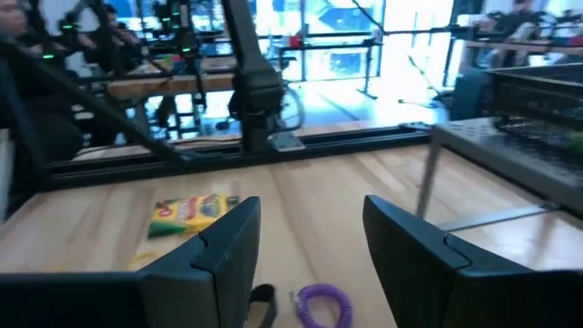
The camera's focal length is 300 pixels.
- The gripper tips — how far from the black basket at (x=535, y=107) in centimeters?
= 22.3
- What move in the plane perpendicular to the gripper's axis makes the tool tip face the purple coil head-on in centimeters?
= 1.8 right / 15.0 down
- What is the remaining forward travel for the fingers to reach the purple coil in centimeters?
= 11.8
